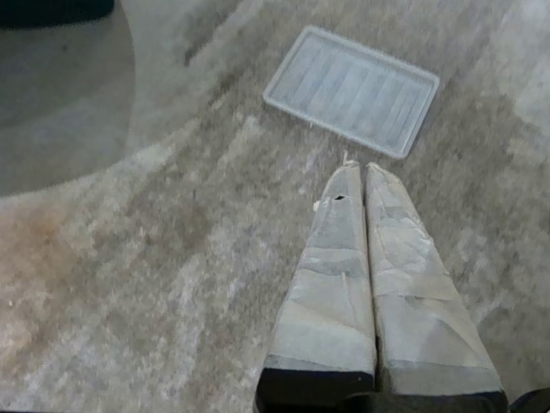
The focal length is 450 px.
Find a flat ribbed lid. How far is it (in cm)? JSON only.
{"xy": [351, 91], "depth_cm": 80.0}
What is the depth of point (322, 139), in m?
0.765
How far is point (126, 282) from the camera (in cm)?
67.2
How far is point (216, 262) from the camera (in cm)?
68.7
